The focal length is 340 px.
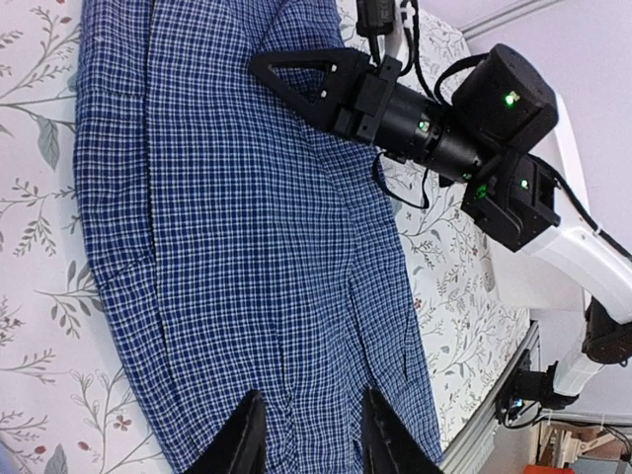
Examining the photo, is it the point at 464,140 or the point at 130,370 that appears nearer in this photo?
the point at 130,370

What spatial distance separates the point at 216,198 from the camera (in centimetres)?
21.6

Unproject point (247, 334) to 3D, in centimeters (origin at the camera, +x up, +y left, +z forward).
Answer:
(-7.1, 4.6, 22.4)

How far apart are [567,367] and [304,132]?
51.7cm

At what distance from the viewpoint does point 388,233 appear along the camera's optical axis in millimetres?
332

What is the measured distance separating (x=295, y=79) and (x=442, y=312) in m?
0.328

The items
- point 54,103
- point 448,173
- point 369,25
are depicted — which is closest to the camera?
point 54,103

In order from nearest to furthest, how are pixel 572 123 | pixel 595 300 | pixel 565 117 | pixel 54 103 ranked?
pixel 54 103 < pixel 595 300 < pixel 565 117 < pixel 572 123

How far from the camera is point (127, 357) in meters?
0.168

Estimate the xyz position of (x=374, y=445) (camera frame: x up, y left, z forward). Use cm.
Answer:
(-5.4, -1.6, 7.2)

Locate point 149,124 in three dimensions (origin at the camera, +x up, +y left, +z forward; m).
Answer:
(0.069, 0.104, 0.191)

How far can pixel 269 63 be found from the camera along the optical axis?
0.768 feet

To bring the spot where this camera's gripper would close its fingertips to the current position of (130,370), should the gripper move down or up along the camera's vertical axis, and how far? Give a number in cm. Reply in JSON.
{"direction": "down", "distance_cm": 3.0}

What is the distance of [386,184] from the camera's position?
14.14 inches

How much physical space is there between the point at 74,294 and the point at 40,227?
4.6cm

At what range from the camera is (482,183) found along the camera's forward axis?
249 mm

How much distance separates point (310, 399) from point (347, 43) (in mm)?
374

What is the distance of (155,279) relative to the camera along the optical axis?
0.623 ft

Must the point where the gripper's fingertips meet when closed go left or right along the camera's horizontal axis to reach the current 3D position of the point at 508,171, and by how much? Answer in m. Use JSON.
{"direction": "right", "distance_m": 0.152}

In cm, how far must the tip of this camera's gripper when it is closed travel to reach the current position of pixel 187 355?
13.5

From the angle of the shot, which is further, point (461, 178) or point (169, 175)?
point (461, 178)

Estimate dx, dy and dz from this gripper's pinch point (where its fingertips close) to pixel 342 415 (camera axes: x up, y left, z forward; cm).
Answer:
(-10.2, -2.4, 16.1)

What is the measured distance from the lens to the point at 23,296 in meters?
0.147

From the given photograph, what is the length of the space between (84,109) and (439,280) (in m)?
0.412

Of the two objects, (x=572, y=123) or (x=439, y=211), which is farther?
(x=572, y=123)

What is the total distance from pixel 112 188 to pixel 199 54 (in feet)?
0.381

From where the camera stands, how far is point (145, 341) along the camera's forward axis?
181mm
